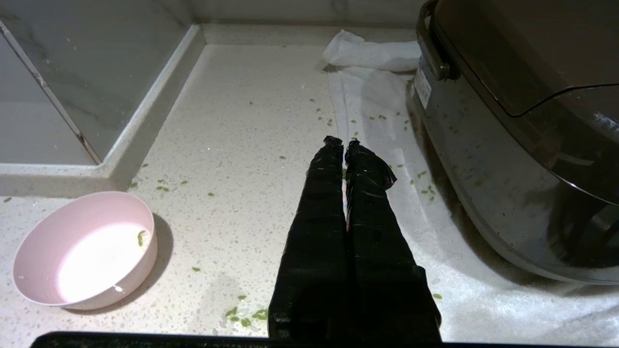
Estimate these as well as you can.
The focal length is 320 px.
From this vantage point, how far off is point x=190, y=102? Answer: 438 millimetres
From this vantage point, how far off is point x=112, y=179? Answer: 308 millimetres
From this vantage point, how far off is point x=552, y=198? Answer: 224 millimetres
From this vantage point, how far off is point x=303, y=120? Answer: 429 millimetres
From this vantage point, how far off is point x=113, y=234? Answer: 312 millimetres
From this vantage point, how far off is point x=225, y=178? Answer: 357 millimetres
